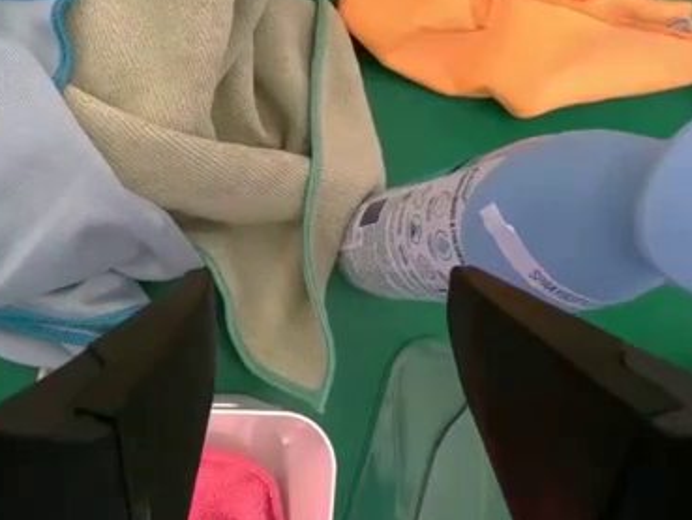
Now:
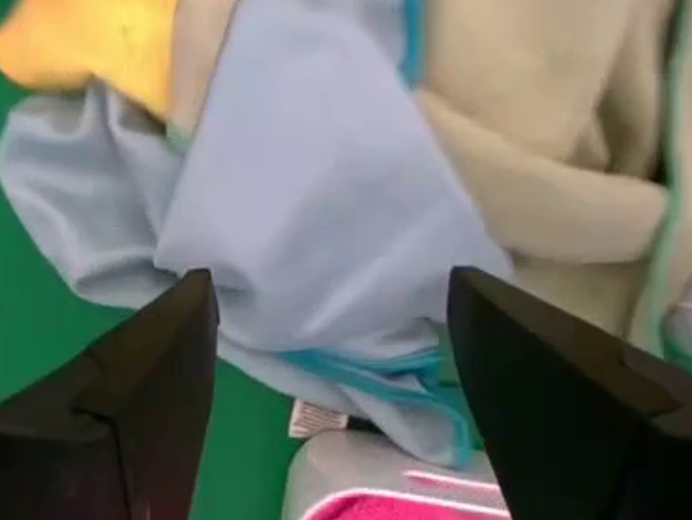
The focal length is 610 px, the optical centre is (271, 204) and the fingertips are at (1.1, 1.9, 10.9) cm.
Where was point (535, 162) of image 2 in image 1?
[169, 136]
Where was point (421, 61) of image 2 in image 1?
[69, 65]
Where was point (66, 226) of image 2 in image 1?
out of view
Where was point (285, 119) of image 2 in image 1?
out of view
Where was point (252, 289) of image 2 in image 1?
out of view
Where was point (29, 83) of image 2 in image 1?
out of view
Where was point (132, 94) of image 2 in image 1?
out of view
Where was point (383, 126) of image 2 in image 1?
[36, 116]
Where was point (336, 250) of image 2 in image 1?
[7, 218]
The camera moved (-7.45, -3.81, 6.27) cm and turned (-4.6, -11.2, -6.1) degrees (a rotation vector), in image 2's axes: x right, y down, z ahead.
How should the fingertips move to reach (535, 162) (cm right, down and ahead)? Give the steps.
Match in image 1: (169, 136)
Lens distortion: small
With the camera's turn undone = (169, 136) rotated by (4.6, 11.2, 6.1) degrees = (299, 83)
Parallax in x = 299 - 535 = -236 px
Pixels from centre = 299 - 271 = 28 px
Depth = (focal length * move right - pixels from centre * move ahead) / parallax = (610 * (-7.45) - 28 * 6.27) / (-236) = (-4544.5 - 175.56) / (-236) = -4720.06 / (-236) = 20.0 cm
Right of the camera = (x - centre x) * depth / focal length = (535 - 271) * 20.0 / 610 = 8.7 cm
Down from the camera = (y - centre y) * depth / focal length = (162 - 204) * 20.0 / 610 = -1.4 cm
Offset = (right, down, depth) - fingertips = (8.7, -1.4, 20.0) - (1.1, 1.9, 10.9) = (7.6, -3.3, 9.1) cm
Between the fingers? no
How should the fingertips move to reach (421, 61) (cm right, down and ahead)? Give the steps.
Match in image 1: (69, 65)
Lens distortion: small
With the camera's turn undone = (69, 65) rotated by (4.6, 11.2, 6.1) degrees = (210, 5)
Parallax in x = 210 - 421 = -211 px
Pixels from centre = 210 - 271 = -61 px
Depth = (focal length * move right - pixels from centre * move ahead) / parallax = (610 * (-7.45) - (-61) * 6.27) / (-211) = (-4544.5 - (-382.47)) / (-211) = -4162.03 / (-211) = 19.7 cm
Right of the camera = (x - centre x) * depth / focal length = (421 - 271) * 19.7 / 610 = 4.8 cm
Down from the camera = (y - centre y) * depth / focal length = (61 - 204) * 19.7 / 610 = -4.6 cm
Offset = (right, down, depth) - fingertips = (4.8, -4.6, 19.7) - (1.1, 1.9, 10.9) = (3.7, -6.5, 8.8) cm
Between the fingers? no
